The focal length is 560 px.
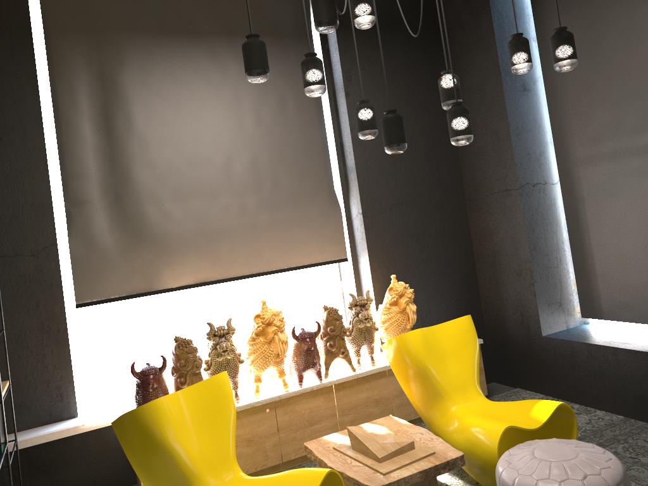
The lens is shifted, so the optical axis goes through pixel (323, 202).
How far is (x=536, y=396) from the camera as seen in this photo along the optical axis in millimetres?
4579

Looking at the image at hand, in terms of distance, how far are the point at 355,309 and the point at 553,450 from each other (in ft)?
5.67

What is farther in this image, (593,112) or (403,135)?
(593,112)

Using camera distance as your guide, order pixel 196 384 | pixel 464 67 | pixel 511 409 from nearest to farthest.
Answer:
pixel 196 384 < pixel 511 409 < pixel 464 67

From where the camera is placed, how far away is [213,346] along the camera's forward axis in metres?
3.70

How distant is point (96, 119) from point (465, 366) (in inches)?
124

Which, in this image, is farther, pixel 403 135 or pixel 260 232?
pixel 260 232

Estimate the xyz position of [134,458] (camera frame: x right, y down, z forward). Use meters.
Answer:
(-0.94, 1.28, 2.79)

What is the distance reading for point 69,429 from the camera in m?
3.68

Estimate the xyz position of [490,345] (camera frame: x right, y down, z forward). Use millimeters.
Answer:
(1518, 1304, 5114)

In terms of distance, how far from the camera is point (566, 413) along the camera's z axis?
3285 mm

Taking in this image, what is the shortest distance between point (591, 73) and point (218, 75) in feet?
9.68

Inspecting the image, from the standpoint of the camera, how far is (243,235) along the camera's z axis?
449 cm

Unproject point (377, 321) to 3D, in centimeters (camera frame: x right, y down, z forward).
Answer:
(41, 92, 433)

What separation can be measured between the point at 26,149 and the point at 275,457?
2.73m

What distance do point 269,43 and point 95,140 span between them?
1651mm

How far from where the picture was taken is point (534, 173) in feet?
15.3

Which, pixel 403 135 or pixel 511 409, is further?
pixel 511 409

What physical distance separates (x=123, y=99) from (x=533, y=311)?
3.65 metres

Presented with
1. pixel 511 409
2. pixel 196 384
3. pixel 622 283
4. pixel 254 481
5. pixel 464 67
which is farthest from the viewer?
pixel 464 67

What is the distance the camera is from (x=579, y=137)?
4517 millimetres

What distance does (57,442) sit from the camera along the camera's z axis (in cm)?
380

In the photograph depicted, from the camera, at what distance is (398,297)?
167 inches
